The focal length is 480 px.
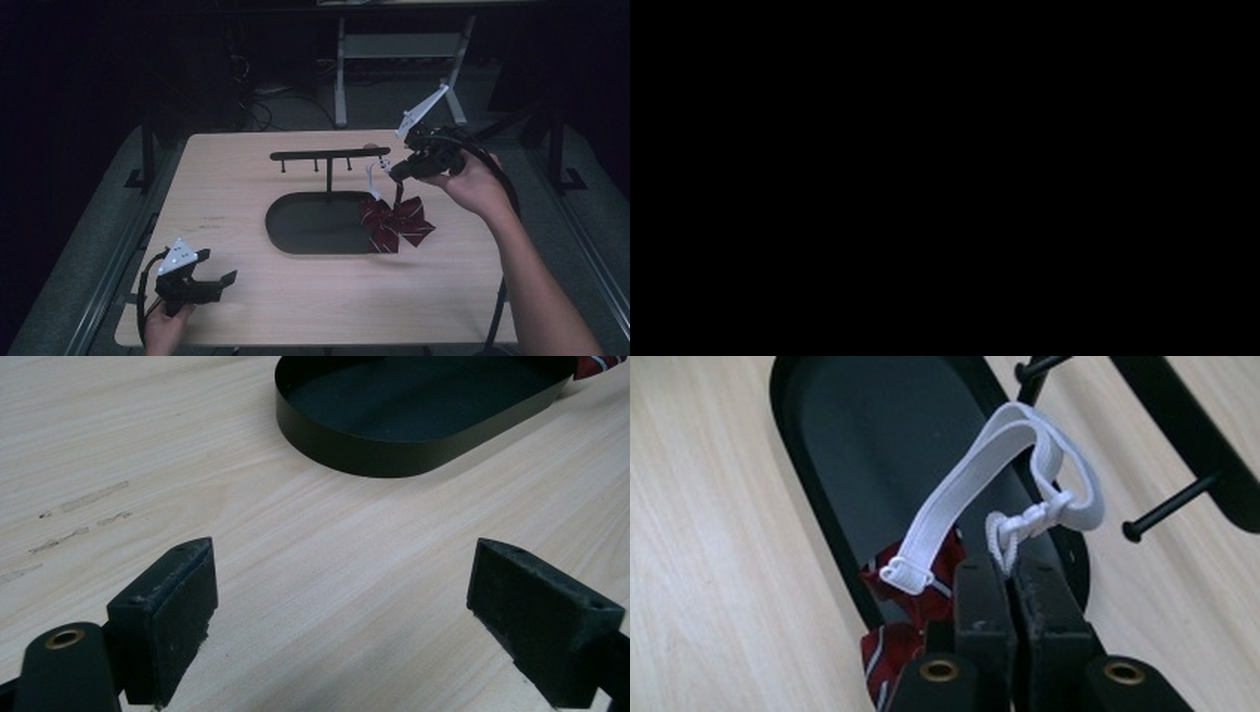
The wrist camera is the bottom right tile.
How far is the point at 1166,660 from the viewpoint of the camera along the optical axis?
32.5cm

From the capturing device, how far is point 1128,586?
0.339 meters

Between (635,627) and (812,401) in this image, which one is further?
(812,401)

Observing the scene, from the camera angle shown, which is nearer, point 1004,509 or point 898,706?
point 898,706

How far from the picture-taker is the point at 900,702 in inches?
2.48

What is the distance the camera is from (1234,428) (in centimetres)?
38.4

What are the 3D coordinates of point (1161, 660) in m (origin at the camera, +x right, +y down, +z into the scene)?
(0.150, 0.087, 0.325)

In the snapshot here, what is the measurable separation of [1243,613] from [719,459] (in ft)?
1.293

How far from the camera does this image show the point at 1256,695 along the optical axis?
32.1 cm

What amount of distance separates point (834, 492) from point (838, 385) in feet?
0.282

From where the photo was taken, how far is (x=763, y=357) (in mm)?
379

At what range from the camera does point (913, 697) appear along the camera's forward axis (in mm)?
64

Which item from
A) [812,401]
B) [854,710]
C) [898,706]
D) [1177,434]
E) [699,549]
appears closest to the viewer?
[898,706]

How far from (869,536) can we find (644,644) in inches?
6.36

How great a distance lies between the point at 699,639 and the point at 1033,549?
0.765 feet

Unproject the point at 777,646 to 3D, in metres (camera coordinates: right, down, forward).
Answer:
(-0.110, 0.074, 0.315)

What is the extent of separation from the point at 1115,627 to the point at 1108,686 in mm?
286

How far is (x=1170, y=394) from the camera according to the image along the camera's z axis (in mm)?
168

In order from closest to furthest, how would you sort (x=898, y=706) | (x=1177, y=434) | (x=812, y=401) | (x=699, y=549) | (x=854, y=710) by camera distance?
1. (x=898, y=706)
2. (x=1177, y=434)
3. (x=854, y=710)
4. (x=699, y=549)
5. (x=812, y=401)

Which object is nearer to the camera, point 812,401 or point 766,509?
point 766,509

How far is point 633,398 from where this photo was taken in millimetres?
362

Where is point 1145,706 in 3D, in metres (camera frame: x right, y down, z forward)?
(0.026, 0.022, 0.060)

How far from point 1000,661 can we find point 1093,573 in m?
0.282
